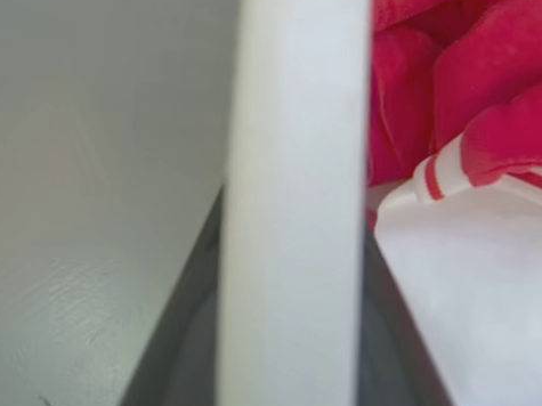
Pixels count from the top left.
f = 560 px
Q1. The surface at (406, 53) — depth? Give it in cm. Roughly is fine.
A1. It's roughly 15 cm from the lens.

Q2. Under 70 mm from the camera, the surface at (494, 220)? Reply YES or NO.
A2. NO

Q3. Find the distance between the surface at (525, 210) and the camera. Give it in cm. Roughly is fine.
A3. Depth: 15 cm.

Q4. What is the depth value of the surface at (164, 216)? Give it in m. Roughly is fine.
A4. Approximately 0.22 m.

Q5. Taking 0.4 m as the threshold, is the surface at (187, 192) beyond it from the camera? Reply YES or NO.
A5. NO

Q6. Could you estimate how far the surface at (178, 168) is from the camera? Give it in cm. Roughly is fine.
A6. Approximately 21 cm.

